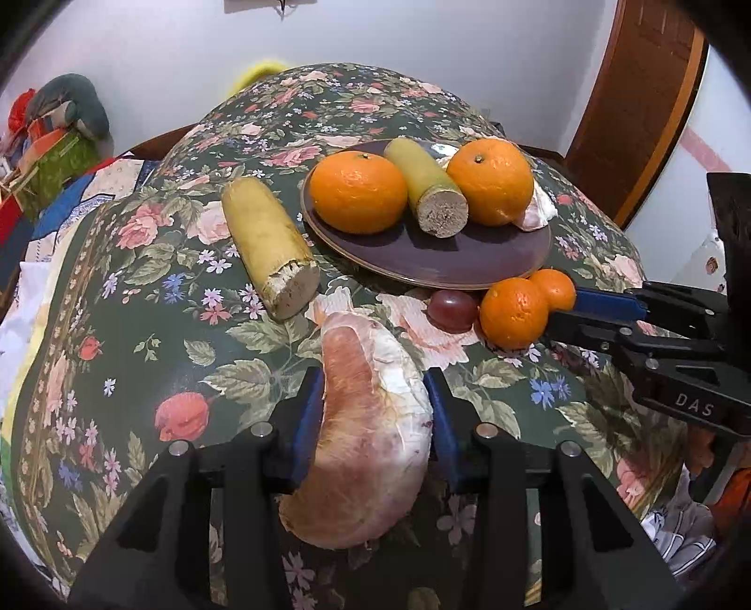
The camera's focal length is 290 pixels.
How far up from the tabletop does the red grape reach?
1.9cm.
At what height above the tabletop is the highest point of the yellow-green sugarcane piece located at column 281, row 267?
2.8cm.
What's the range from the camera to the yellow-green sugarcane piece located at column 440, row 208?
16.5cm.
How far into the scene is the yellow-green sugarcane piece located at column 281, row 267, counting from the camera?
13.1cm.
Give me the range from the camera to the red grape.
14.0cm.
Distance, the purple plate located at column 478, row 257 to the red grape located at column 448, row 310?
6.6cm.
